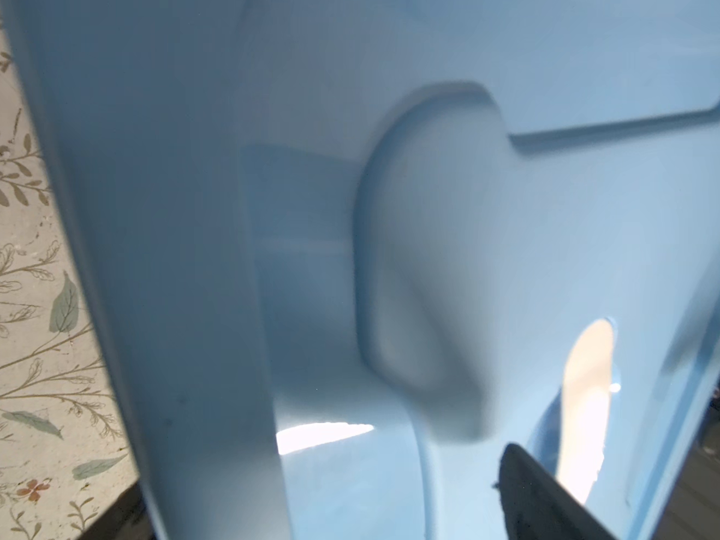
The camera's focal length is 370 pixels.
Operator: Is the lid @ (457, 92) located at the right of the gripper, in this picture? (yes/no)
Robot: Yes
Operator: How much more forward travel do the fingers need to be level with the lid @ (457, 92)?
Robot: 0.6 inches
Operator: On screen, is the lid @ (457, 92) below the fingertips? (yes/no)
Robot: No
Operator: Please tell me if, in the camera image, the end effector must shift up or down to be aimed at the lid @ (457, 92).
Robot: Up
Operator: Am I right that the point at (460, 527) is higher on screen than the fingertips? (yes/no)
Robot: No
